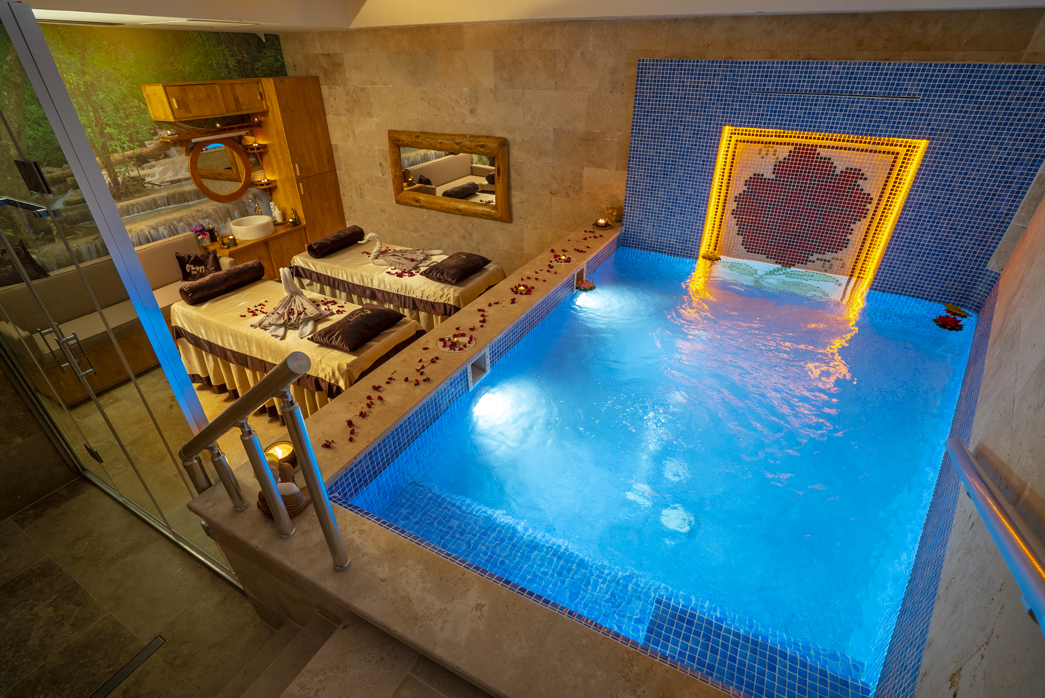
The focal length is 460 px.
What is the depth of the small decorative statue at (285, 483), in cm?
164.8
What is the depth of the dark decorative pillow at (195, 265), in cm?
476.1
